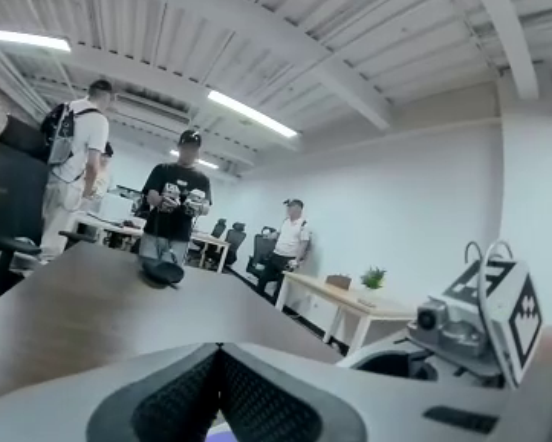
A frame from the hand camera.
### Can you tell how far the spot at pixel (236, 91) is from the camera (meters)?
roughly 3.069 m

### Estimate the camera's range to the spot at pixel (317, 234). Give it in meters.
roughly 3.325 m

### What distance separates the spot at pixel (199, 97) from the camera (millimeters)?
roughly 2986 mm

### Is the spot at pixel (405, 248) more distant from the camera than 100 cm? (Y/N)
Y

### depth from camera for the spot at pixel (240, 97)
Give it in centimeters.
roughly 320.9 cm

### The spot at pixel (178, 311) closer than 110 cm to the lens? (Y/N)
Y

